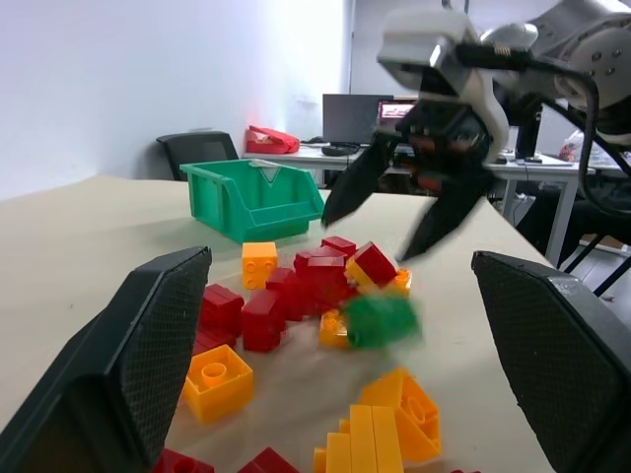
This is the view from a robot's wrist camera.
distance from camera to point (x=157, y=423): 69 mm
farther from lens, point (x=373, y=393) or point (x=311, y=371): point (x=311, y=371)
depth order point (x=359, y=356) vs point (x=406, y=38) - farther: point (x=359, y=356)
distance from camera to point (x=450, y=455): 187 mm
